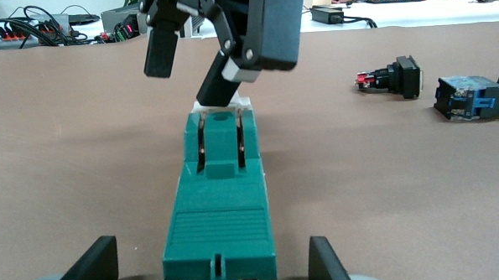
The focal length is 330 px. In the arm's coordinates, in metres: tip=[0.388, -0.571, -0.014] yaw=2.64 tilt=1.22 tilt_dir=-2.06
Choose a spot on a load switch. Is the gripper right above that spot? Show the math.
Load switch: at (223, 221)
Spot straight below the gripper: (212, 255)
Offset right in the picture: about 0.008 m
Offset up in the picture: about -0.014 m (measured in the arm's xy plane; from this camera angle, the point appears above the landing spot)
Picture right, in the arm's axes = (cos(yaw), sin(yaw)) = (cos(2.64), sin(2.64)) = (-0.877, 0.481)
Picture up, in the arm's axes = (-sin(yaw), cos(yaw)) = (-0.481, -0.877)
Move = offset right * picture right + offset up * picture up = 0.008 * (-0.877, 0.481) + (-0.014) * (-0.481, -0.877) = (0.000, 0.016) m
New position = tip + move = (0.388, -0.571) + (0.000, 0.016) = (0.388, -0.555) m
Distance to move = sqrt(0.000^2 + 0.016^2) = 0.016 m
Lined up (within 0.02 m)? 0.016 < 0.02, so yes
